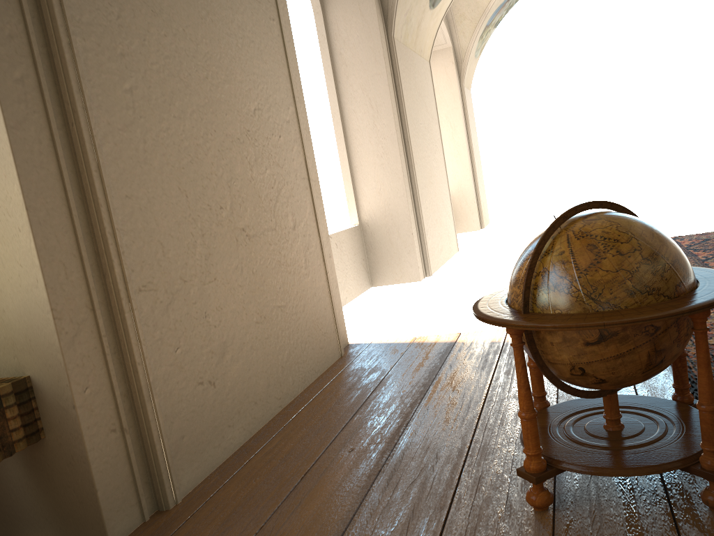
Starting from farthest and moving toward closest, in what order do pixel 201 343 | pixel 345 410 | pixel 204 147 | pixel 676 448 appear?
pixel 345 410 > pixel 204 147 > pixel 201 343 > pixel 676 448

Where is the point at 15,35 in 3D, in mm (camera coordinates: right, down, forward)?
(-1776, -1271, 3218)

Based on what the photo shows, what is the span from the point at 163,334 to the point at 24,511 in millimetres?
1258

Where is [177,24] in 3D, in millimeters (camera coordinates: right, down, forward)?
(-1299, -1848, 4474)

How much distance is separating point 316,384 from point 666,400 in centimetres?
315

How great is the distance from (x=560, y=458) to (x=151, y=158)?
3.03 meters

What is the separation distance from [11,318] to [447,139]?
1581 centimetres

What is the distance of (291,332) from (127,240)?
217 centimetres

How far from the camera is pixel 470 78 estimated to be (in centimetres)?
1878

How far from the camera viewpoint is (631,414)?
341 cm

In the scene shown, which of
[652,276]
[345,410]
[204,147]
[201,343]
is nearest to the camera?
[652,276]

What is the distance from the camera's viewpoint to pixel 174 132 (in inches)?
169

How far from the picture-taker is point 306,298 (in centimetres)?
600

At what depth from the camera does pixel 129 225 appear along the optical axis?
3733 mm

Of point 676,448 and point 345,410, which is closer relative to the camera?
point 676,448

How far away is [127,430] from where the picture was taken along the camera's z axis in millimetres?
3621

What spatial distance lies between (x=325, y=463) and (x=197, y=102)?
2757 millimetres

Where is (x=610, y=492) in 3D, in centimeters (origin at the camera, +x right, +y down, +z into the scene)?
(127, 106, 311)

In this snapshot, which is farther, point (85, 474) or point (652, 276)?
point (85, 474)

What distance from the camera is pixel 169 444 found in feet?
12.6

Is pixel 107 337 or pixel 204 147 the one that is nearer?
pixel 107 337

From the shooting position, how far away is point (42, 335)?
3.28 meters

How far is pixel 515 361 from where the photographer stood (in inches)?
117
